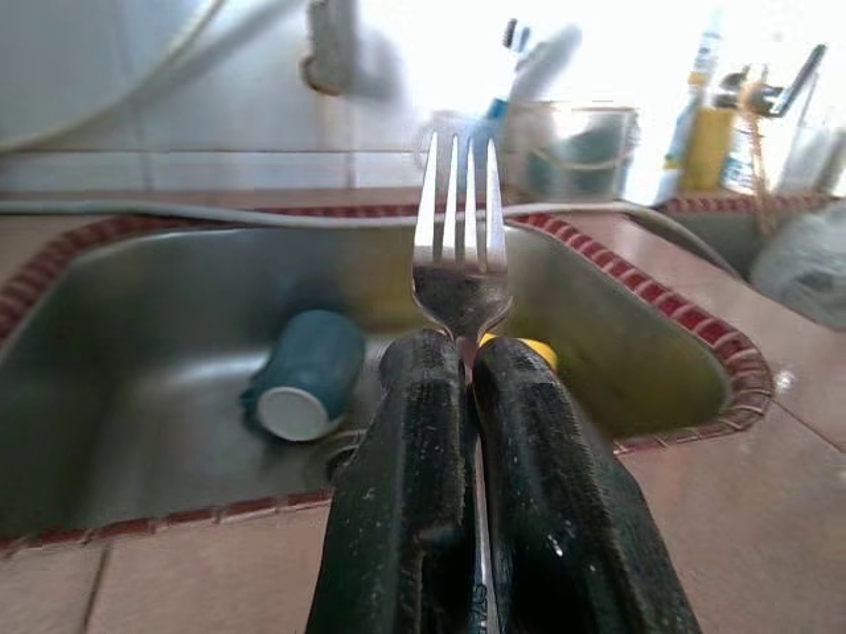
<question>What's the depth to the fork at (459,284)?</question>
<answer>132 mm</answer>
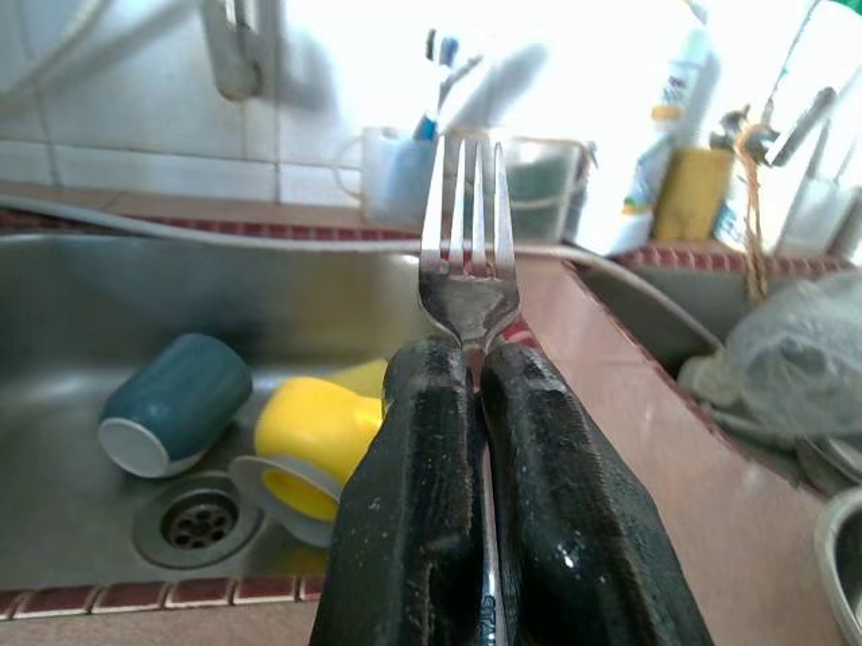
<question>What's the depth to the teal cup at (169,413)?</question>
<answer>374 mm</answer>
